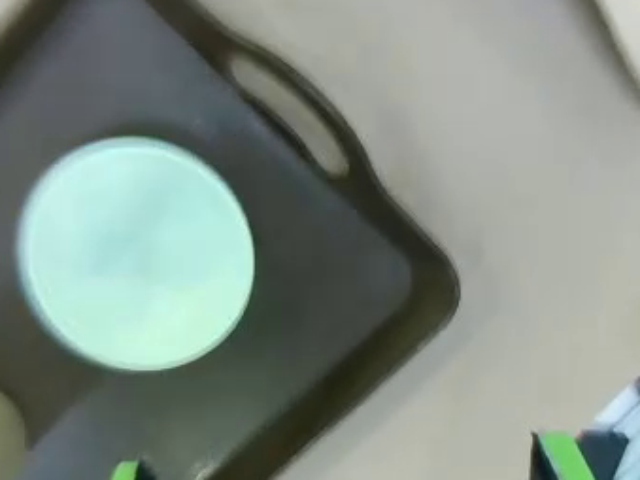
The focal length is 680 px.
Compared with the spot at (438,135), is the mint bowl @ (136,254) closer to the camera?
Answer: yes
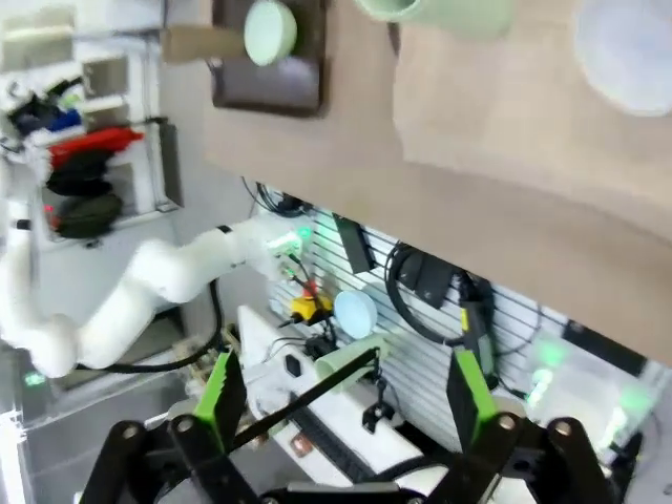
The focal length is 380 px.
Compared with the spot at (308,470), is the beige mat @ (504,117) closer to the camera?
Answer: yes
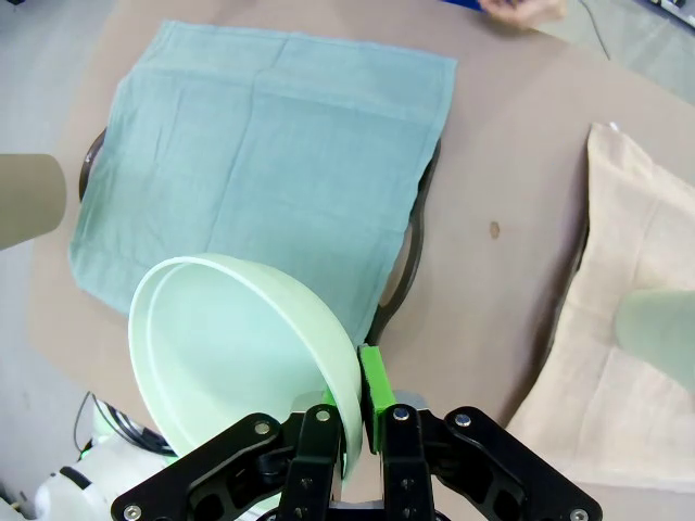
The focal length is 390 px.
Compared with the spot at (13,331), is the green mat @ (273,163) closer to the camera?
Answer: yes
